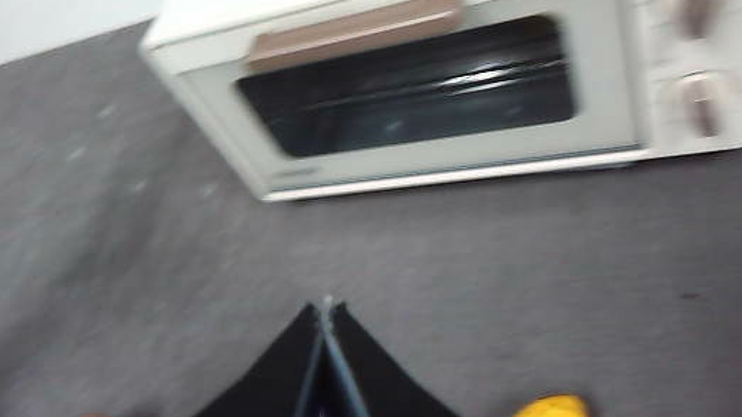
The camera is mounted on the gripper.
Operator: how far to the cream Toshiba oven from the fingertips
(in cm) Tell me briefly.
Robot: Measured at the fingertips, my distance to the cream Toshiba oven is 25.8 cm.
